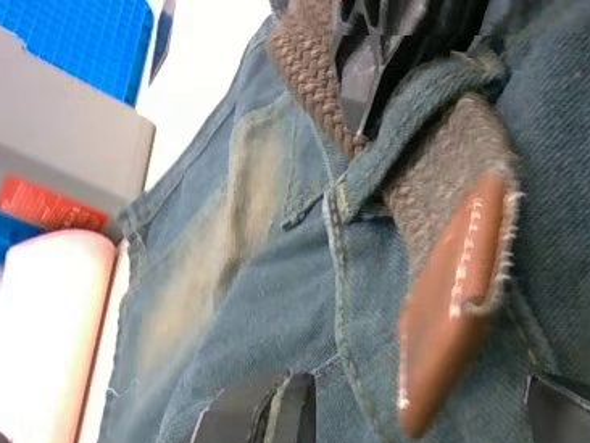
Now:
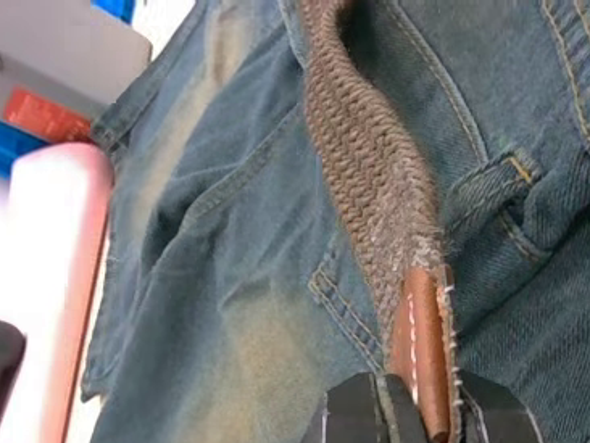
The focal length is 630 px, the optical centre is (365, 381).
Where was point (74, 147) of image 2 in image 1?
[72, 234]
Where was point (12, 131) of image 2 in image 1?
[5, 219]
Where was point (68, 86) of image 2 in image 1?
[64, 171]
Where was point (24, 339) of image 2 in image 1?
out of view
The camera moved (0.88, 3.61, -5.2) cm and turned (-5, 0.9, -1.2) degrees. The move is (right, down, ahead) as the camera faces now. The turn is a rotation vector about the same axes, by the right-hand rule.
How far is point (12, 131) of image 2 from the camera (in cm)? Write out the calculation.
Same point in image 1: (5, 219)
Lens distortion: small
Corrected for the turn = (5, 219) rotated by (5, -0.9, 1.2) degrees = (-14, 149)
Parallax in x = -14 - 12 = -26 px
Pixels from centre = -14 - 365 = -379 px
Depth = (focal length * move right - pixels from centre * move ahead) / parallax = (630 * 0.88 - (-379) * (-5.2)) / (-26) = (554.4 - 1970.8) / (-26) = -1416.4 / (-26) = 54.5 cm
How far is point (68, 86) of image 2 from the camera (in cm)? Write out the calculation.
Same point in image 1: (64, 171)
Lens distortion: small
Corrected for the turn = (64, 171) rotated by (5, -0.9, 1.2) degrees = (46, 99)
Parallax in x = 46 - 68 = -22 px
Pixels from centre = 46 - 365 = -319 px
Depth = (focal length * move right - pixels from centre * move ahead) / parallax = (630 * 0.88 - (-319) * (-5.2)) / (-22) = (554.4 - 1658.8) / (-22) = -1104.4 / (-22) = 50.2 cm
